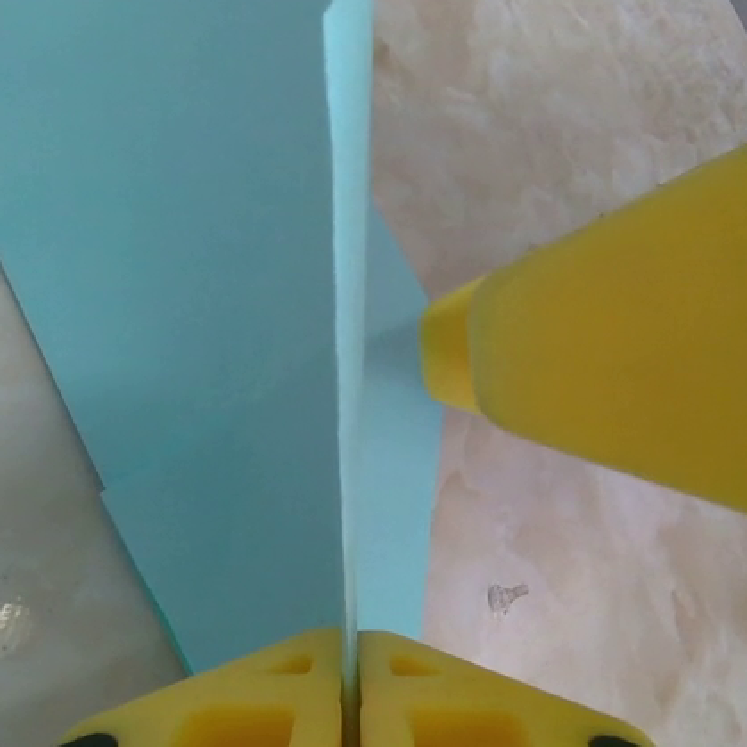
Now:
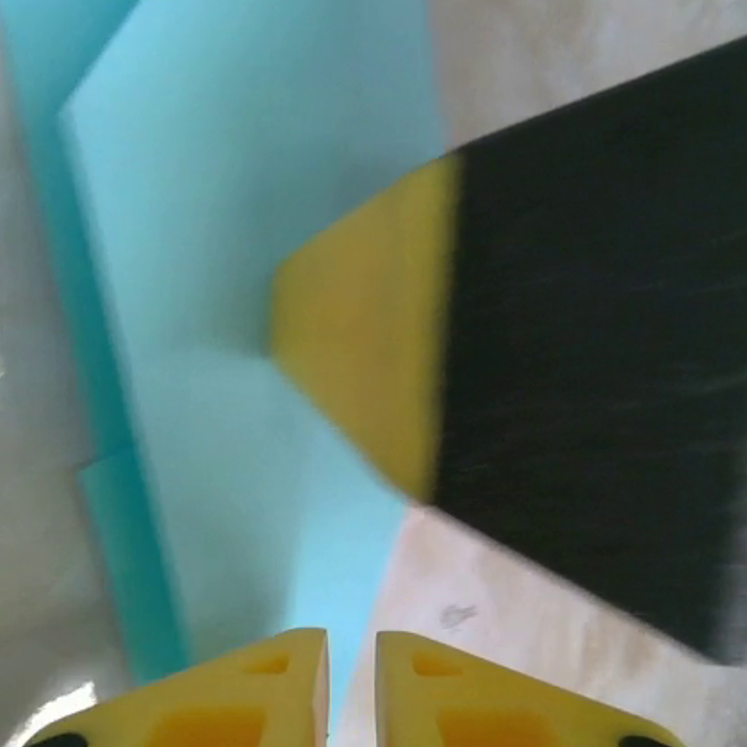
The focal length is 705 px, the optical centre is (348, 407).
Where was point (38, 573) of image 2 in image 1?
[59, 587]
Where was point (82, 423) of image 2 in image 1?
[74, 457]
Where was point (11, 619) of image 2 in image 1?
[43, 629]
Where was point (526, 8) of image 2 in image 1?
[407, 63]
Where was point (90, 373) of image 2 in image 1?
[72, 417]
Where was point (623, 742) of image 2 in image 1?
on the gripper
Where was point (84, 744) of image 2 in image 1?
on the gripper
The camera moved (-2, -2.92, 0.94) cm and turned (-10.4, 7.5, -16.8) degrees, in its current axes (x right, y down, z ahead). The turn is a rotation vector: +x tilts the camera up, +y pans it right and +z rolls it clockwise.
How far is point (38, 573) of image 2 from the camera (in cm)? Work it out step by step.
In image 1: (59, 587)
Lens distortion: small
Corrected for the turn = (59, 587) rotated by (10.4, -7.5, 16.8) degrees = (-72, 356)
Shift in y = 356 - 573 = -217 px
Pixels from centre = 356 - 407 = -51 px
Depth = (focal length × move down - pixels from centre × move ahead) / shift = (705 × (-2.92) - (-51) × 0.94) / (-217) = (-2058.6 - (-47.94)) / (-217) = -2010.66 / (-217) = 9.3 cm
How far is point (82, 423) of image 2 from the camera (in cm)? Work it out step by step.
In image 1: (74, 457)
Lens distortion: small
Corrected for the turn = (74, 457) rotated by (10.4, -7.5, 16.8) degrees = (-26, 227)
Shift in y = 227 - 423 = -196 px
Pixels from centre = 227 - 407 = -180 px
Depth = (focal length × move down - pixels from centre × move ahead) / shift = (705 × (-2.92) - (-180) × 0.94) / (-196) = (-2058.6 - (-169.2)) / (-196) = -1889.4 / (-196) = 9.6 cm
